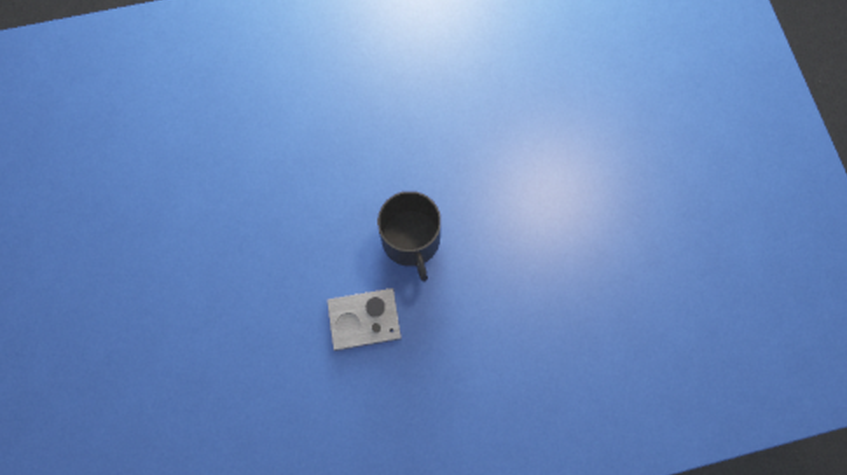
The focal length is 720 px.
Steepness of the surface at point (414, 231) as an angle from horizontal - 0 deg
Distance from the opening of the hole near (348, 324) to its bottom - 6 millimetres
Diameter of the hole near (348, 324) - 36 millimetres
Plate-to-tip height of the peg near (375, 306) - 6 millimetres
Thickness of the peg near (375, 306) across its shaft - 29 millimetres
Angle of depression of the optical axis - 74 deg
